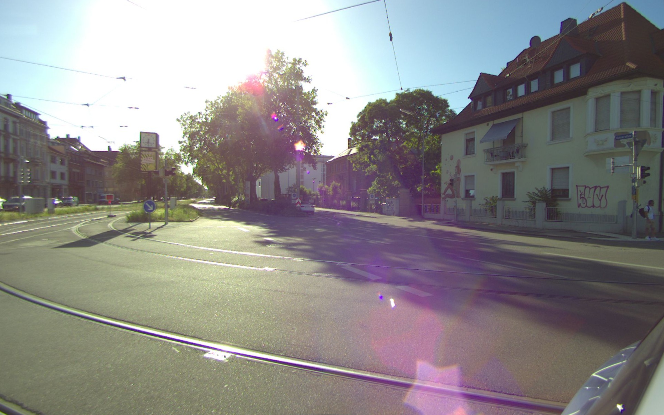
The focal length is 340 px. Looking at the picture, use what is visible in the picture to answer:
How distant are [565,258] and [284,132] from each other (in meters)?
38.1

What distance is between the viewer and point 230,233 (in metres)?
13.7

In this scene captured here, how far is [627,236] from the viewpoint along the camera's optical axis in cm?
1493

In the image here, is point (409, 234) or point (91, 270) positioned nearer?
point (91, 270)

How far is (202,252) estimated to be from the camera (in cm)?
893

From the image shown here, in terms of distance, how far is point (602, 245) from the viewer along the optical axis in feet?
39.2

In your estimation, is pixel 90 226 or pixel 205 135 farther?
pixel 205 135

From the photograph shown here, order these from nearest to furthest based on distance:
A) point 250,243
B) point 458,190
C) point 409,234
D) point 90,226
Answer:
point 250,243 → point 409,234 → point 90,226 → point 458,190

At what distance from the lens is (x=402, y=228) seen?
17.9 metres

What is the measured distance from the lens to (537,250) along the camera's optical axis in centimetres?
1048

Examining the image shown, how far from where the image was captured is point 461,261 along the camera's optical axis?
26.4ft

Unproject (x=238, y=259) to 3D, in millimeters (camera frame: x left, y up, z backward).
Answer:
(2097, -1259, -8048)

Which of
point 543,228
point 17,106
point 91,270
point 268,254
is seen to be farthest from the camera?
point 17,106

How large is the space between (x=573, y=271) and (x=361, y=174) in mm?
52788

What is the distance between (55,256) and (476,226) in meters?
19.3

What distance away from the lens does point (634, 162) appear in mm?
16732

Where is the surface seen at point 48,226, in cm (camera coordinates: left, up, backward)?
(1339, -104, -1649)

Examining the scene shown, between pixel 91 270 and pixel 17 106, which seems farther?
pixel 17 106

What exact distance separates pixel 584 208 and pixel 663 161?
4.02 m

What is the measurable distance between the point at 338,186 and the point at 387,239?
147 feet

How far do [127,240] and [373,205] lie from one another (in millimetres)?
33208

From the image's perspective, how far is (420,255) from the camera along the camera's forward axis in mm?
9067

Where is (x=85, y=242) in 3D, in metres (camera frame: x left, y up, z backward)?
(7.57, -1.19, -10.73)
